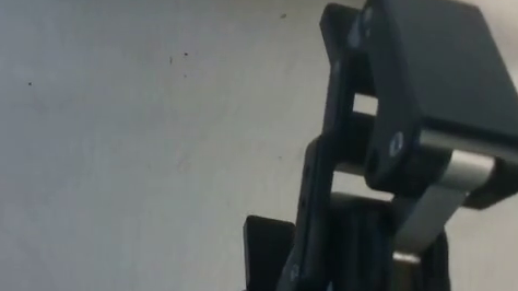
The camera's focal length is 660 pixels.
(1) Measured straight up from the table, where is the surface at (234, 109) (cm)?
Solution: 0.0 cm
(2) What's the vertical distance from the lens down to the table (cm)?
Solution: 54.4 cm
